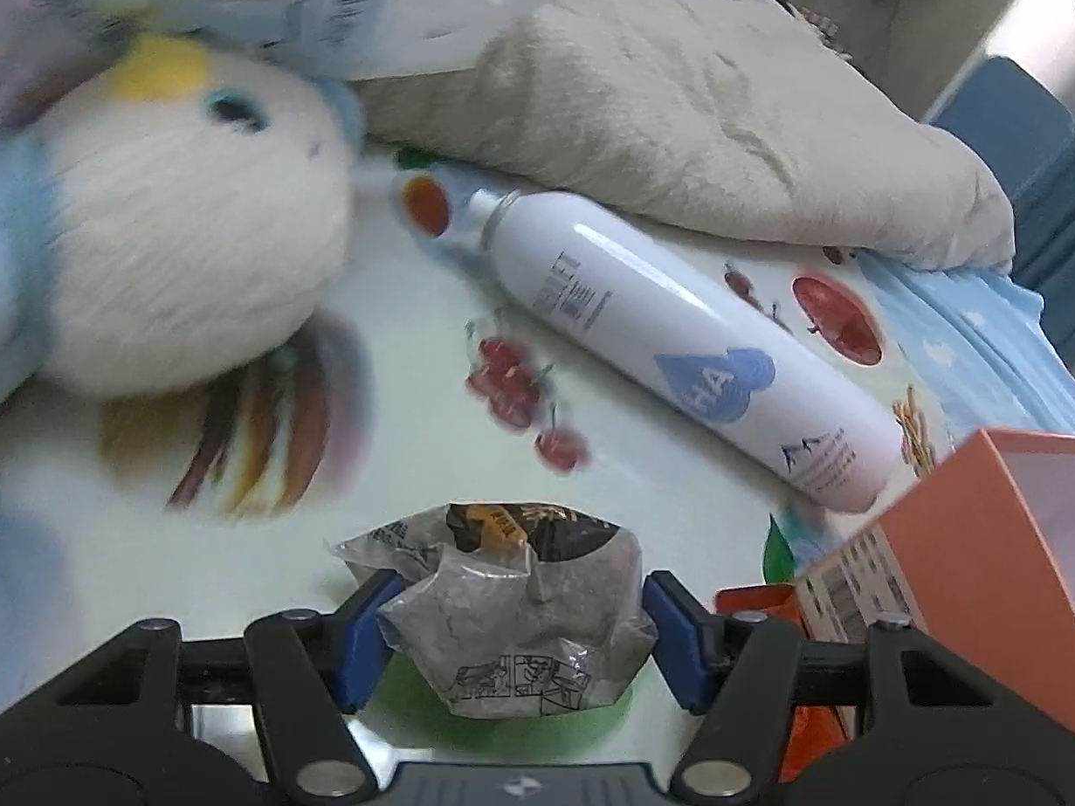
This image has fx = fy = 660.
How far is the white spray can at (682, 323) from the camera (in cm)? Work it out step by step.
Actual size ≈ 5.7 cm
Edges: (641, 386), (711, 280)
Apparent size = √((711 − 641)² + (386 − 280)²) = 127 px
Depth = focal length × actual size ÷ apparent size = 660 × 5.7 ÷ 127 = 29.6 cm
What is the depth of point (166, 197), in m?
0.147
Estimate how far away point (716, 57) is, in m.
0.457
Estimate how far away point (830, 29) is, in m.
1.646
